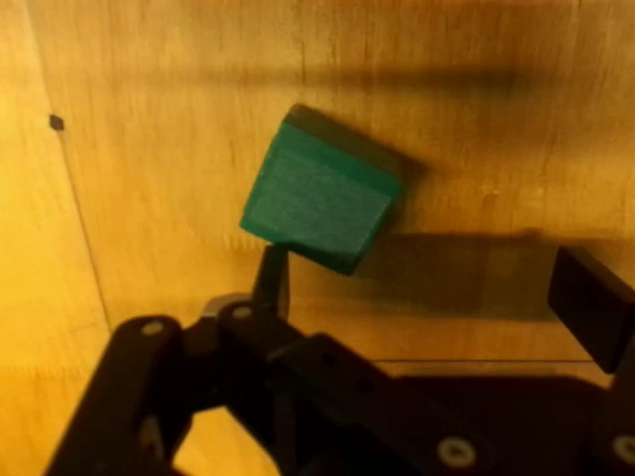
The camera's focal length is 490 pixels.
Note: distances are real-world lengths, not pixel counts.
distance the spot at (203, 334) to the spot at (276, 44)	114 mm.
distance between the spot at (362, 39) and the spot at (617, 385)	139 mm.
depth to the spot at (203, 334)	115 mm.
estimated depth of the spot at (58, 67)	192 mm.
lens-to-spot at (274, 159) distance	159 mm.
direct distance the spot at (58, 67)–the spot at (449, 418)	193 mm.
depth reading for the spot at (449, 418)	72 mm.
